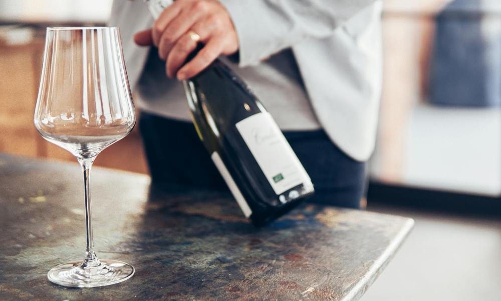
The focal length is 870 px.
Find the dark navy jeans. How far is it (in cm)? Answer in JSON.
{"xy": [201, 172], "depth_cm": 130.1}
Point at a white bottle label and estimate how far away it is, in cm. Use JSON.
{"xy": [273, 152], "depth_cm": 98.6}
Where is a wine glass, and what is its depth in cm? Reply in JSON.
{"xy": [84, 123], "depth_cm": 79.2}
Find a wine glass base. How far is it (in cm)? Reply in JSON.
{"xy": [90, 273], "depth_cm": 82.4}
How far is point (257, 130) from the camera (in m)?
0.996
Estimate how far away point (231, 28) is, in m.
1.091
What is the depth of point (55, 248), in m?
0.912
